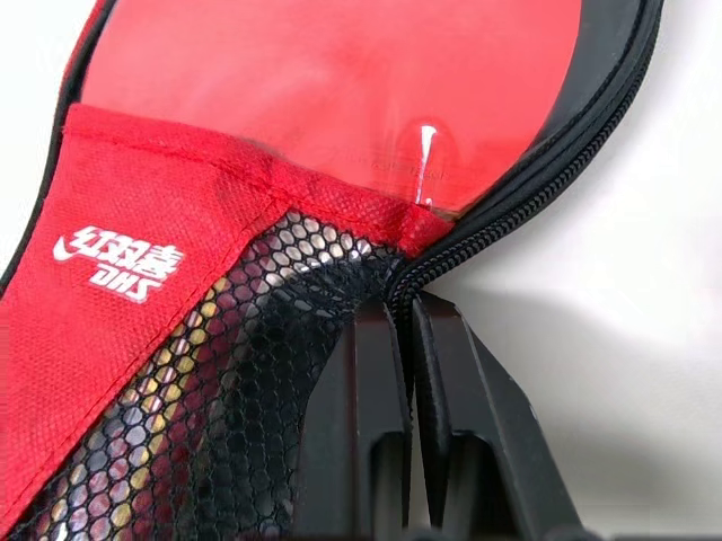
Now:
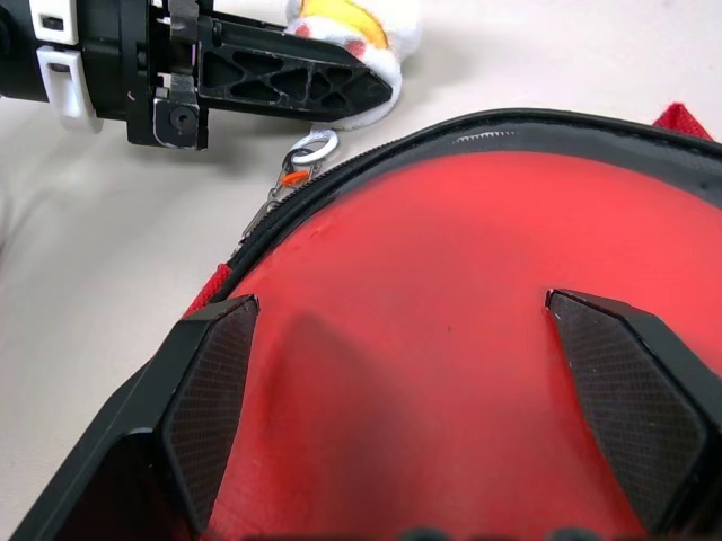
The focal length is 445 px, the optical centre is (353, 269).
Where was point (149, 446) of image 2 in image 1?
on the gripper
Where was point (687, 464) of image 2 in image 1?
on the gripper
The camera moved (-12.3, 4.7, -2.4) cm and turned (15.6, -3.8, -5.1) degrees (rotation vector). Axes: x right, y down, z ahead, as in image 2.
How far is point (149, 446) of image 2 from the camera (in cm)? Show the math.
In image 1: it moves with the camera, so can't triangulate
Depth ≈ 5.9 cm
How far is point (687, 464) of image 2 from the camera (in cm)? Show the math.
In image 1: it moves with the camera, so can't triangulate
Depth ≈ 6.0 cm
